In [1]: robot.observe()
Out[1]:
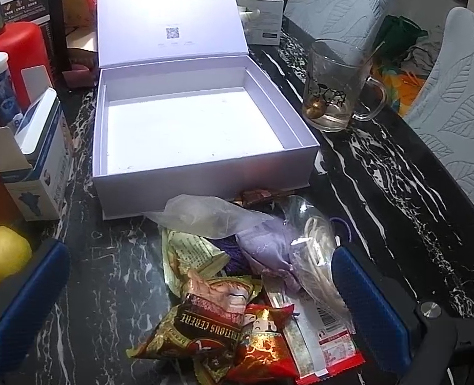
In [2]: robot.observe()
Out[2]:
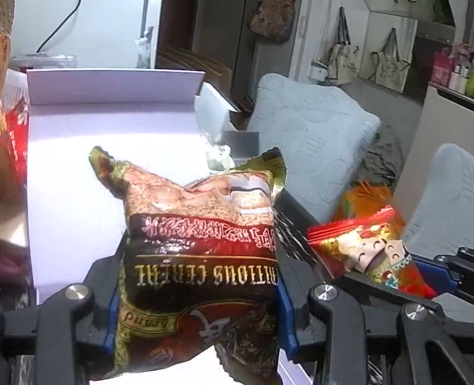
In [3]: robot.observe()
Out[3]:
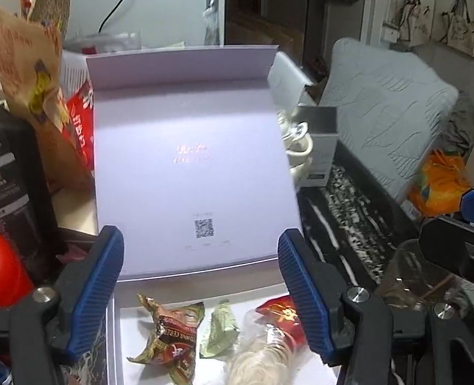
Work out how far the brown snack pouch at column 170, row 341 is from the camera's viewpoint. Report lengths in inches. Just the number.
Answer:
10.4
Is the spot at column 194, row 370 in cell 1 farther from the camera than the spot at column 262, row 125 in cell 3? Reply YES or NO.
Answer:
NO
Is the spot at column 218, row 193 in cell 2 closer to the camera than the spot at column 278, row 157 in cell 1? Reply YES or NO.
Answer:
YES
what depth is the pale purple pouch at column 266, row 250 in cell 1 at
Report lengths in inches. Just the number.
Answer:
9.4
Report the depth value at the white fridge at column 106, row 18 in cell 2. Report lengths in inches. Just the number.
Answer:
30.1
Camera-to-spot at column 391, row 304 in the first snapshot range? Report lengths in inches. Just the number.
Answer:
3.1
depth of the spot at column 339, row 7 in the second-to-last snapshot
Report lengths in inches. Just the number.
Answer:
71.0
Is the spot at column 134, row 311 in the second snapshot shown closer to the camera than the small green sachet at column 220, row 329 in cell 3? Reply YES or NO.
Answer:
YES
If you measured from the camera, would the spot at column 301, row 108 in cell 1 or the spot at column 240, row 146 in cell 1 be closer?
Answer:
spot at column 240, row 146 in cell 1
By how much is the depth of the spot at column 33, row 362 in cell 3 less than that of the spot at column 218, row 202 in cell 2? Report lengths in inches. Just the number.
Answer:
1.6
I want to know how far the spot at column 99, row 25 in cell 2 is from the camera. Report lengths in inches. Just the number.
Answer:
30.2
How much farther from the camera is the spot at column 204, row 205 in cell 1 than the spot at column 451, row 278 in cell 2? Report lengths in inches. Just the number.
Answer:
4.1
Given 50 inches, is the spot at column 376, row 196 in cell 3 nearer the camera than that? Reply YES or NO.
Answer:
YES
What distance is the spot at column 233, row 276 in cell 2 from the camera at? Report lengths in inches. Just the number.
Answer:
3.2
